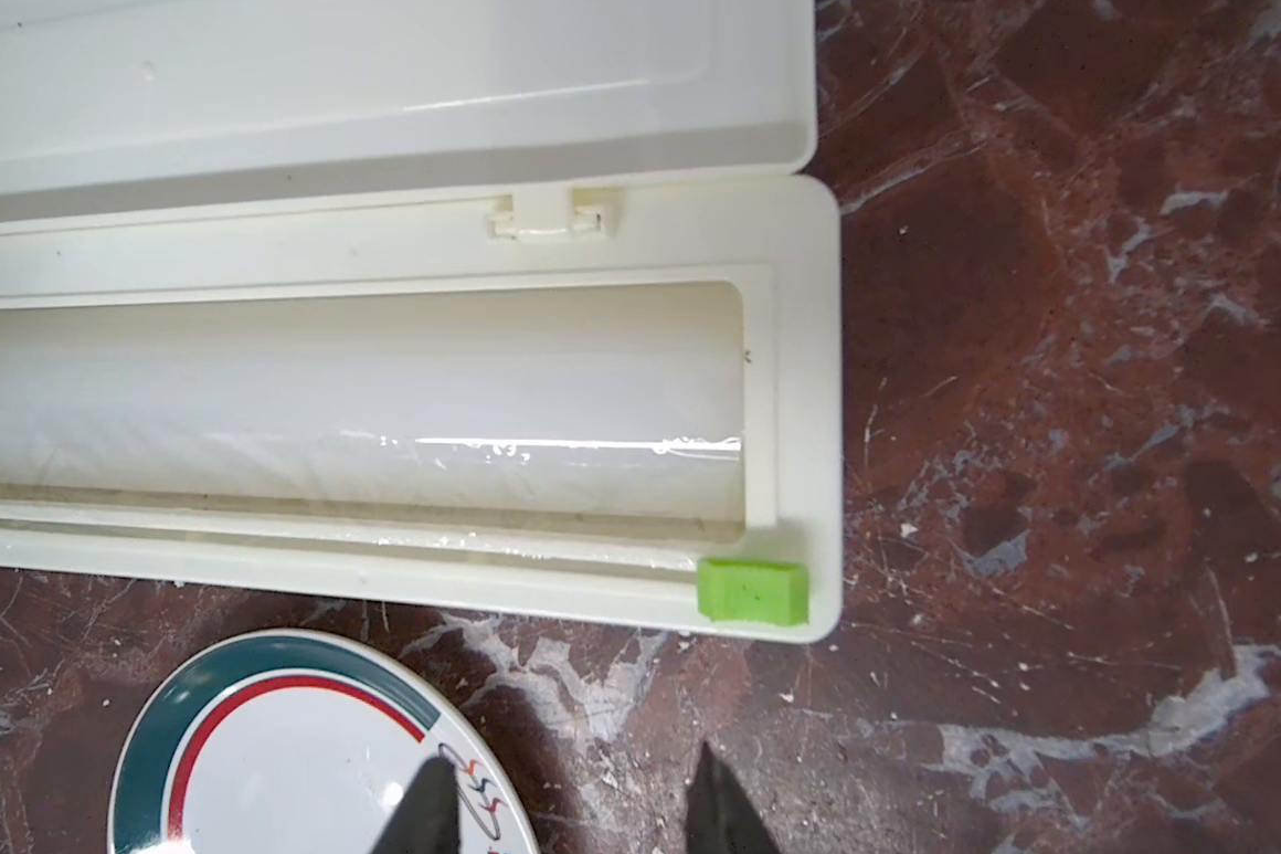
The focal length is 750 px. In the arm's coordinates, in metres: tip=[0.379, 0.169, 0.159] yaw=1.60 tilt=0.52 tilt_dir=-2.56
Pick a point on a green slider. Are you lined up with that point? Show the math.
Green slider: pixel (750, 590)
Going straight down, the gripper lands at: (668, 603)
Error right in the picture ≈ 0.018 m
Error up in the picture ≈ 0.006 m
Picture right, in the arm's axes = (cos(yaw), sin(yaw)) = (cos(1.60), sin(1.60)) = (-0.029, 1.000)
Picture up, in the arm's axes = (-sin(yaw), cos(yaw)) = (-1.000, -0.029)
Move = error right × picture right + error up × picture up = 0.018 × (-0.029, 1.000) + 0.006 × (-1.000, -0.029) = (-0.007, 0.018) m
Target = tip + move = (0.379, 0.169) + (-0.007, 0.018) = (0.372, 0.187) m
Distance to move = √((-0.007)² + 0.018²) = 0.019 m
Lined up (within 0.02 m)? 0.019 < 0.02, so yes
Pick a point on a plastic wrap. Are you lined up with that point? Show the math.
Plastic wrap: pixel (278, 408)
Going straight down, the gripper lands at: (668, 603)
Error right in the picture ≈ -0.104 m
Error up in the picture ≈ 0.037 m
Picture right, in the arm's axes = (cos(yaw), sin(yaw)) = (cos(1.60), sin(1.60)) = (-0.029, 1.000)
Picture up, in the arm's axes = (-sin(yaw), cos(yaw)) = (-1.000, -0.029)
Move = error right × picture right + error up × picture up = -0.104 × (-0.029, 1.000) + 0.037 × (-1.000, -0.029) = (-0.034, -0.105) m
Target = tip + move = (0.379, 0.169) + (-0.034, -0.105) = (0.345, 0.064) m
Distance to move = √((-0.034)² + (-0.105)²) = 0.110 m
Lined up (within 0.02 m)? 0.110 ≥ 0.02, so no
